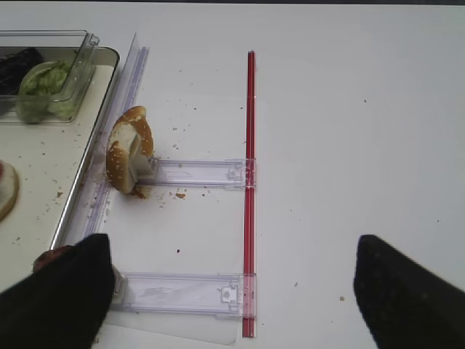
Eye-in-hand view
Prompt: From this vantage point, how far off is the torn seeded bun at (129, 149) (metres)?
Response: 0.336 m from the camera.

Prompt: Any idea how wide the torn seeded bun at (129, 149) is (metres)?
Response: Probably around 0.047 m.

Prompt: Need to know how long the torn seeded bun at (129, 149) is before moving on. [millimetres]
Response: It comes to about 87 mm.

